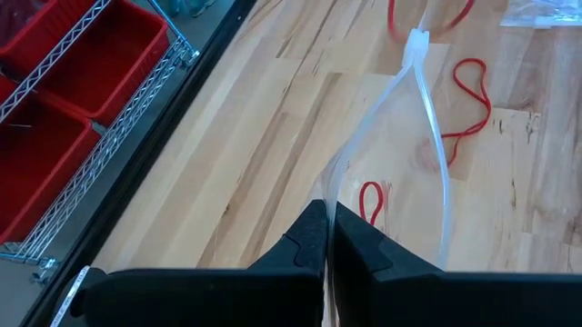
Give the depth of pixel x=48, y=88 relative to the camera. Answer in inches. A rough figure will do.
49 in or so.
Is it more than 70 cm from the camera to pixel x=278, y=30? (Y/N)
N
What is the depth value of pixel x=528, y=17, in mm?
Roughly 315 mm.
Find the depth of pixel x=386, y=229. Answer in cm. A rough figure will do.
Depth: 26 cm.
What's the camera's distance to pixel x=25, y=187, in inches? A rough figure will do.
Close to 48 in.
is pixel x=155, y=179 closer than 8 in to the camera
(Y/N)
N
